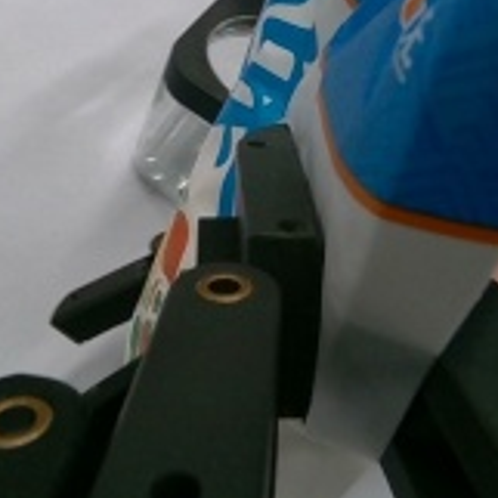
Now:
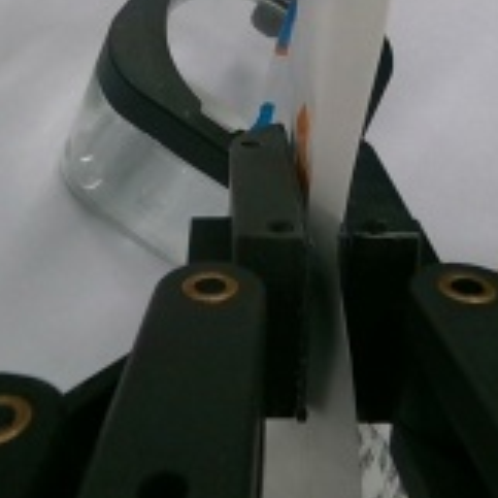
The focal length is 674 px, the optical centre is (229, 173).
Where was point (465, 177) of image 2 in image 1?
hidden
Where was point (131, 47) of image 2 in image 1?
[186, 59]
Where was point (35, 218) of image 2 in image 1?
[115, 196]
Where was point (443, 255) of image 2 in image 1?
hidden
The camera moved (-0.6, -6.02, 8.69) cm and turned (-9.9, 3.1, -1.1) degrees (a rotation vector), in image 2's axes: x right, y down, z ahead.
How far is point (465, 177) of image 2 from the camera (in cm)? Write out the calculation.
Same point in image 1: hidden, so can't triangulate
Depth by eye ≈ 31.0 cm
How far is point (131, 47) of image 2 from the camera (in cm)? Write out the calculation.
Same point in image 1: (186, 59)
Lens distortion: small
With the camera's turn undone = (186, 59) rotated by (9.9, -3.1, 1.1) degrees = (150, -68)
Disparity in y = -68 - 47 = -115 px
Pixels from centre = -68 - 173 = -241 px
Depth = (focal length · move down - pixels from centre · move ahead) / disparity = (674 · (-6.02) - (-241) · 8.69) / (-115) = (-4057.48 - (-2094.29)) / (-115) = -1963.19 / (-115) = 17.1 cm
